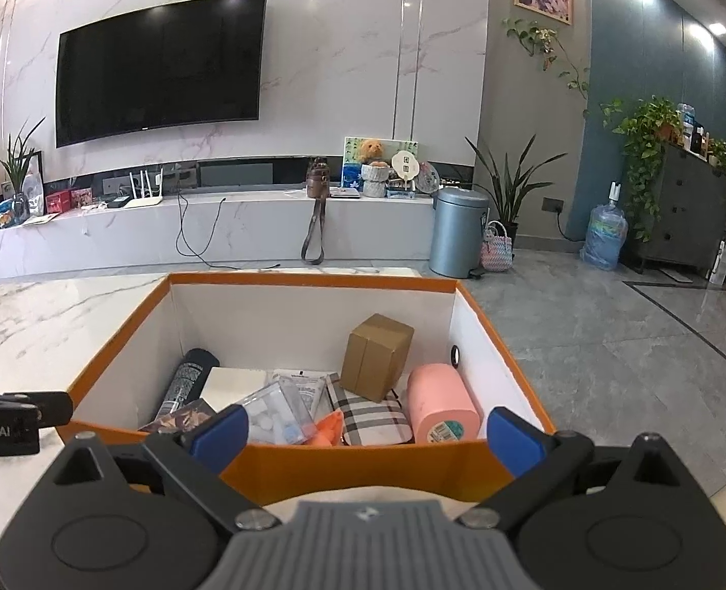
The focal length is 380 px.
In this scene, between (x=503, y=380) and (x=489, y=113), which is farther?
(x=489, y=113)

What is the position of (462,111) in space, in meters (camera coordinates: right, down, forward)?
(0.556, -1.044, 1.937)

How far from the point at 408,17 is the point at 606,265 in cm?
199.0

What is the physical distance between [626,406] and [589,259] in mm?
1599

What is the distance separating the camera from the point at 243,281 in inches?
14.14

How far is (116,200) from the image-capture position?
1.709m

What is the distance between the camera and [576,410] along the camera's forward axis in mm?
960

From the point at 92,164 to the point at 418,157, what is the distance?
1.889 meters

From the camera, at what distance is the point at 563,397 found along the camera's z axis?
3.350 ft

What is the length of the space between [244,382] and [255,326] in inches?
2.49

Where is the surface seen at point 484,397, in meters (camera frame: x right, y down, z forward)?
(0.099, 0.083, 0.294)

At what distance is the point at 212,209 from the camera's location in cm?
171.1

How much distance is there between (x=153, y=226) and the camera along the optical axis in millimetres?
1683

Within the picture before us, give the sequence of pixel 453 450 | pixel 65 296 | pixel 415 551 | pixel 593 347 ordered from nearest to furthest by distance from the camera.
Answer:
pixel 415 551, pixel 453 450, pixel 65 296, pixel 593 347

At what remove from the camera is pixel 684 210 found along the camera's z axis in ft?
6.739

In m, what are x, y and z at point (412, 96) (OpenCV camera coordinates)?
(0.261, -1.082, 1.866)

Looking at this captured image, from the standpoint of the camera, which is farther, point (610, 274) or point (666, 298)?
point (610, 274)

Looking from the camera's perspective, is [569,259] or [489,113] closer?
[489,113]

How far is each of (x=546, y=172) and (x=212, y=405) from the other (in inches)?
95.98

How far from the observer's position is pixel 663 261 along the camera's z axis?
2.259 m

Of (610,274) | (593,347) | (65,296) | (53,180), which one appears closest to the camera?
(65,296)

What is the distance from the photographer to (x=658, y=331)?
4.729 ft

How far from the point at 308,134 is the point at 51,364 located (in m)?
1.778
